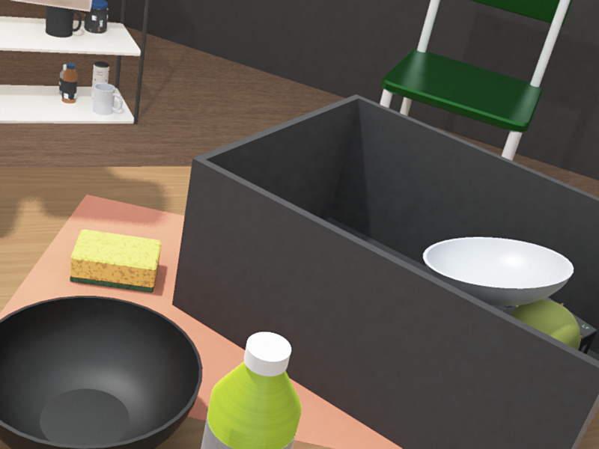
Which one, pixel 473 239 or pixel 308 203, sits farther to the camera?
pixel 308 203

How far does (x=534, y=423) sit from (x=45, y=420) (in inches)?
15.49

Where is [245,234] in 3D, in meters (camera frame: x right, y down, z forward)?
(-0.049, 0.009, 0.745)

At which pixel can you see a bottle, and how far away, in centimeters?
[255, 400], 54.1 centimeters

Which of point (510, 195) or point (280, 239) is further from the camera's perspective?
point (510, 195)

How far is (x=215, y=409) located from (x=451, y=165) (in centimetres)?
48.4

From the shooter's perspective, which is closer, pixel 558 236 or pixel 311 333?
pixel 311 333

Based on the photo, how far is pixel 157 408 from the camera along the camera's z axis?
27.08 inches

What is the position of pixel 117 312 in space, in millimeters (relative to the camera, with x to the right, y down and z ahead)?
(-163, 78, 724)

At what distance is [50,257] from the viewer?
0.865 metres

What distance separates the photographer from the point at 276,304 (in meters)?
0.751

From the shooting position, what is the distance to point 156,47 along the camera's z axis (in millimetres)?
3547

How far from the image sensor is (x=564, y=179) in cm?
315.9

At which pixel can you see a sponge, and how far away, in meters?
[115,261], 0.827 meters

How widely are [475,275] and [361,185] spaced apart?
271 mm

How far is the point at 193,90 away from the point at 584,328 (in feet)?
8.462

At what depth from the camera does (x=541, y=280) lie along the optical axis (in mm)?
747

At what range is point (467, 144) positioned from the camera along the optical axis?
913mm

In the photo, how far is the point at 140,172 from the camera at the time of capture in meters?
1.066
